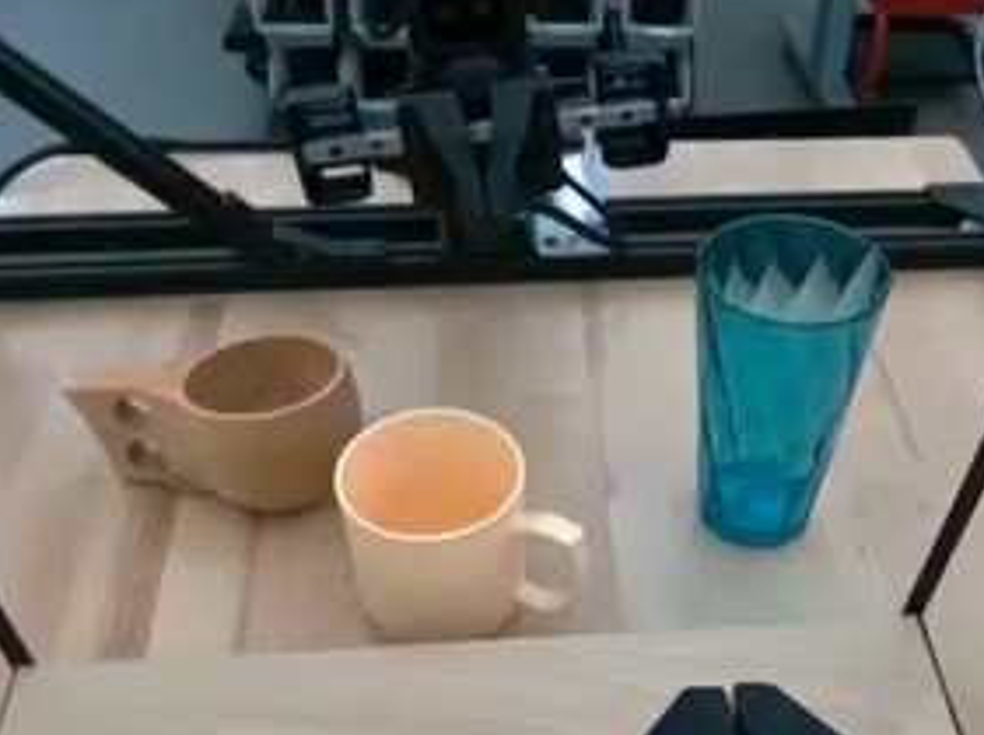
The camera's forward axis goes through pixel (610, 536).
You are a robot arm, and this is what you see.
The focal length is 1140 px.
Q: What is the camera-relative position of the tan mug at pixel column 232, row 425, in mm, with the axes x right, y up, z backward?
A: (-191, 55, -564)
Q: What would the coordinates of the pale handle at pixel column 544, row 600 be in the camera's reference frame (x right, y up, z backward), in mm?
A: (-35, -31, -547)
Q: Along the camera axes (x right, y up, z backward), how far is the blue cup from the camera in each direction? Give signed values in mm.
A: (86, 124, -554)
